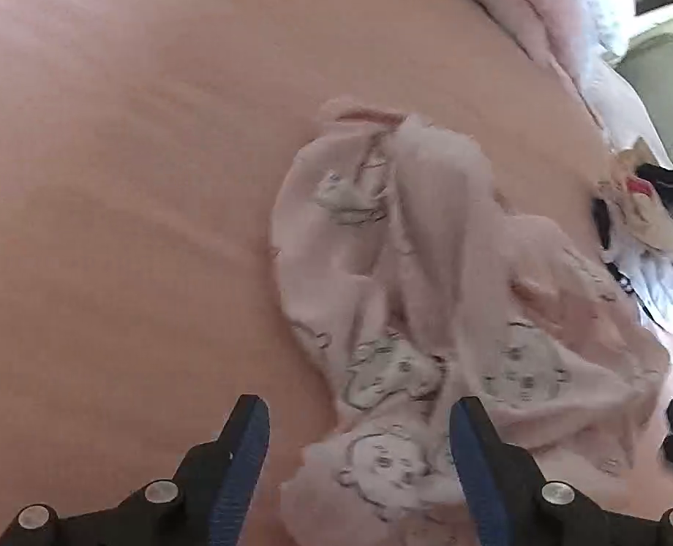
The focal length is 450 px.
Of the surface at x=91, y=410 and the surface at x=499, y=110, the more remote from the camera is the surface at x=499, y=110.
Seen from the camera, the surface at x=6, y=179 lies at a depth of 15.1 cm.
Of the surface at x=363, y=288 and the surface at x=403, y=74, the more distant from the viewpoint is the surface at x=403, y=74.
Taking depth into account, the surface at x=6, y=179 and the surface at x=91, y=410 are 10.4 cm apart.
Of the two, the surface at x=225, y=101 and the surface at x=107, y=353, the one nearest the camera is the surface at x=107, y=353.
